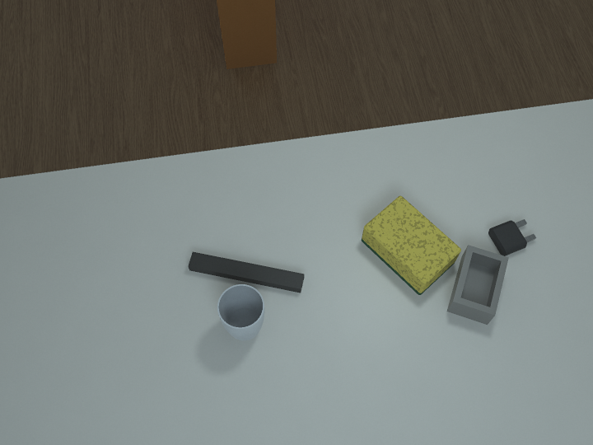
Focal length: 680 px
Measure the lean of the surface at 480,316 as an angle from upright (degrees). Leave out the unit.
0
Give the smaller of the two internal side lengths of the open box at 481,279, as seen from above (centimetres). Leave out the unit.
3.4
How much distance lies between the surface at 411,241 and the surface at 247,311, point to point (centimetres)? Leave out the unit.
21.1
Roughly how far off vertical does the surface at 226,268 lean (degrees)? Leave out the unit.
90
